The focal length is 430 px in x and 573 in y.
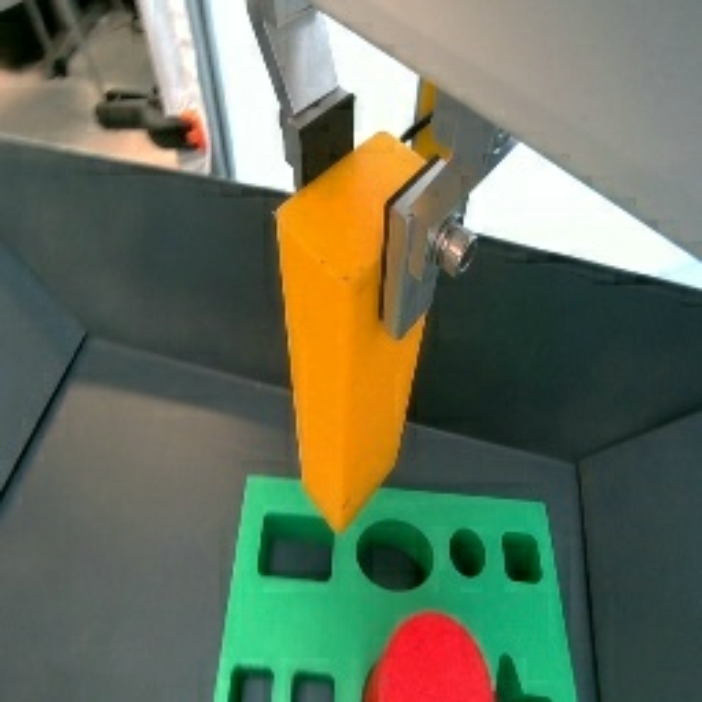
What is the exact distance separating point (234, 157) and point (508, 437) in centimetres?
32.9

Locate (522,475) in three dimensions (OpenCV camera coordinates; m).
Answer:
(0.164, 0.086, 0.390)

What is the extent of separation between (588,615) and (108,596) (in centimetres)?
38.2

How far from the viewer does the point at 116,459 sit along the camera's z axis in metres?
0.38

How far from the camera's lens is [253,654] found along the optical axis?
0.908 feet

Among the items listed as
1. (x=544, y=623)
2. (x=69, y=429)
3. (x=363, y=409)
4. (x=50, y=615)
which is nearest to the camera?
(x=363, y=409)

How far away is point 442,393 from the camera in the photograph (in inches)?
15.30

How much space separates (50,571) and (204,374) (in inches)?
6.83

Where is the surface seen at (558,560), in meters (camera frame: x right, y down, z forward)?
(0.181, 0.133, 0.357)

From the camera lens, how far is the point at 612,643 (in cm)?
31.7

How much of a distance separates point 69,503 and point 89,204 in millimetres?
193

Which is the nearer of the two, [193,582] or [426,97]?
[426,97]

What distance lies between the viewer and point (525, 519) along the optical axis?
0.32 meters

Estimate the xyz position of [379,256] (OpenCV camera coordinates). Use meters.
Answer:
(0.012, -0.022, 0.135)

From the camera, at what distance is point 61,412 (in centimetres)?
40.2

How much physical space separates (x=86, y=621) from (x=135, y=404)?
14.3 cm

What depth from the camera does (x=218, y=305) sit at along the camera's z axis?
388 millimetres

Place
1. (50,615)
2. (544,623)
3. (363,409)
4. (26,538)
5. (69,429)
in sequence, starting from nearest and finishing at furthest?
1. (363,409)
2. (544,623)
3. (50,615)
4. (26,538)
5. (69,429)

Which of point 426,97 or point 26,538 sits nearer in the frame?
point 426,97

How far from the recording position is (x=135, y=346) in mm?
432

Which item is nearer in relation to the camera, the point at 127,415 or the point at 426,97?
the point at 426,97

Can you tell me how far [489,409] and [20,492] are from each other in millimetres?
417

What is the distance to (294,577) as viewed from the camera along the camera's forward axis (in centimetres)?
34.1
